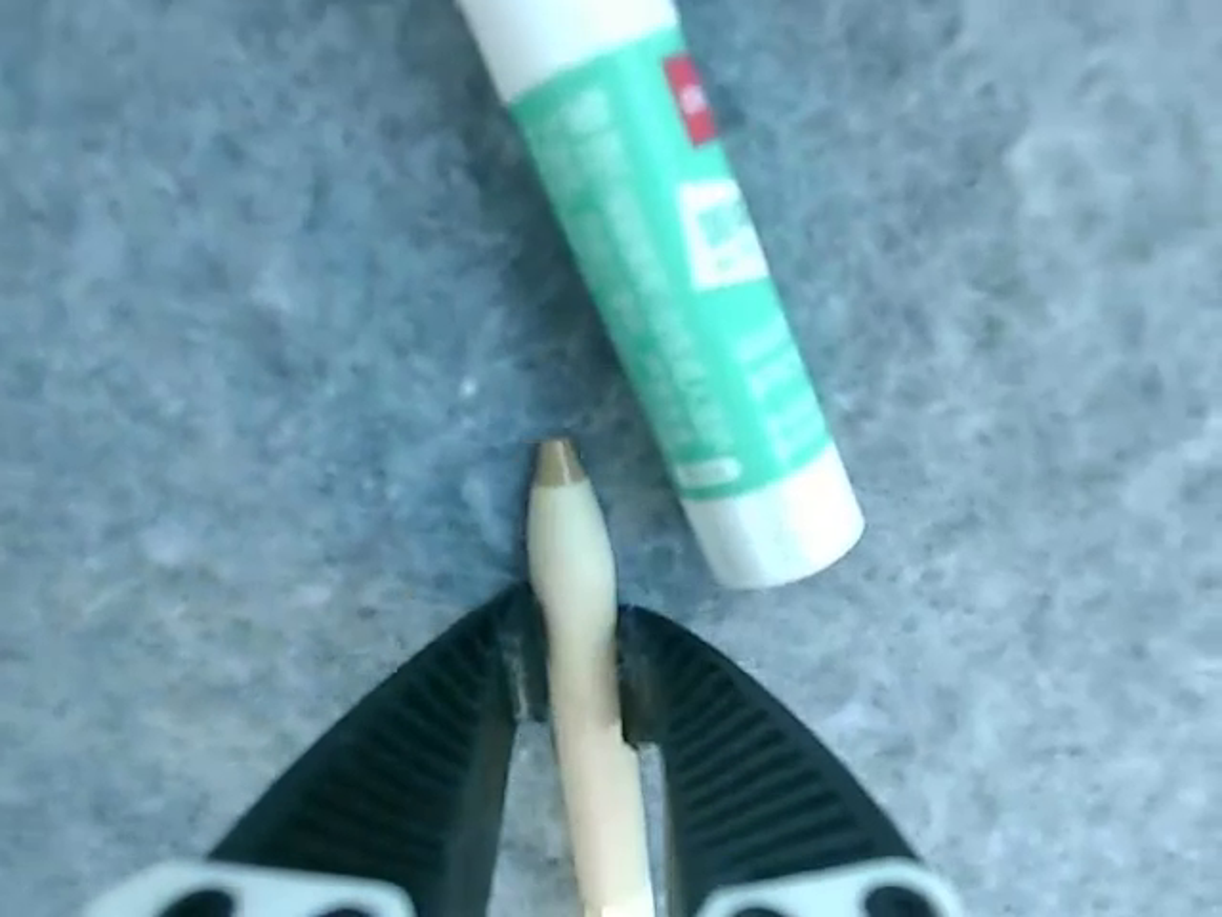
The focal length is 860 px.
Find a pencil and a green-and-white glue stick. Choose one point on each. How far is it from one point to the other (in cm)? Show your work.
Pencil: pixel (566, 516), depth: about 10.9 cm
Green-and-white glue stick: pixel (659, 266), depth: about 9.0 cm
Offset across the image: about 3.0 cm
Depth offset = 10.9 - 9.0 = 1.9 cm
Straight-line distance = sqrt(offset across the image^2 + depth offset^2) = sqrt(3.0^2 + 1.9^2) = 3.6 cm
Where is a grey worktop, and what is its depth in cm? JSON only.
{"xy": [230, 285], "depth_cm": 10.3}
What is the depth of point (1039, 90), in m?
0.102
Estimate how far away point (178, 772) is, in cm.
12.2
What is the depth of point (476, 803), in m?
0.092
